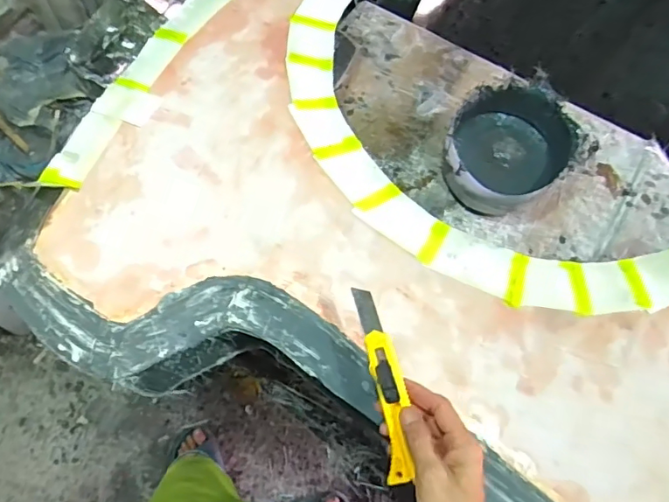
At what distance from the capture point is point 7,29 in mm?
884

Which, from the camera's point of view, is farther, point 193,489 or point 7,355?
point 7,355

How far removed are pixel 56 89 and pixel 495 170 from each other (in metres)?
0.720

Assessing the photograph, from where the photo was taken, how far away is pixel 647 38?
3.964 feet

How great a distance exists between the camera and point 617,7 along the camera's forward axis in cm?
120.8

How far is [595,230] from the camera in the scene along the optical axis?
2.551 ft

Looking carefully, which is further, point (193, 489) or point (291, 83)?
point (193, 489)

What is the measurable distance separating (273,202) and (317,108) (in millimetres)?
147

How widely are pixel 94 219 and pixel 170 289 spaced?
0.407 ft

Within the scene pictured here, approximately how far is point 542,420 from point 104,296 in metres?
0.463

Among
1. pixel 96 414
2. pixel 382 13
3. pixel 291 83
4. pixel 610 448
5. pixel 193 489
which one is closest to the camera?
pixel 610 448

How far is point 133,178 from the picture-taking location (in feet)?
1.911

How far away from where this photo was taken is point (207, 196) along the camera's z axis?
22.84 inches

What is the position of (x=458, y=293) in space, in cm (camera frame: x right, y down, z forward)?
(13.1, 4.5, 54.9)

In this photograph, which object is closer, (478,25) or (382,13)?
(382,13)

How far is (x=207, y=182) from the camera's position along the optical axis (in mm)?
586

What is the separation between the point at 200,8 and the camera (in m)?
0.695

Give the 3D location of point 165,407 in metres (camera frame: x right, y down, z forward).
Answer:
(-0.449, 0.416, 1.332)

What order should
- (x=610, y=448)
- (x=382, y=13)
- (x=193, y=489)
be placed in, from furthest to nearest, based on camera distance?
1. (x=382, y=13)
2. (x=193, y=489)
3. (x=610, y=448)

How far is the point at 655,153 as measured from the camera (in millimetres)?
815

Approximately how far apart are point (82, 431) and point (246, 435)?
42.6 centimetres

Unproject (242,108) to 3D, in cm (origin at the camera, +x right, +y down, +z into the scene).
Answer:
(-11.5, -17.8, 62.6)

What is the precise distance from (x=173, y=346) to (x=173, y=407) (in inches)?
35.90
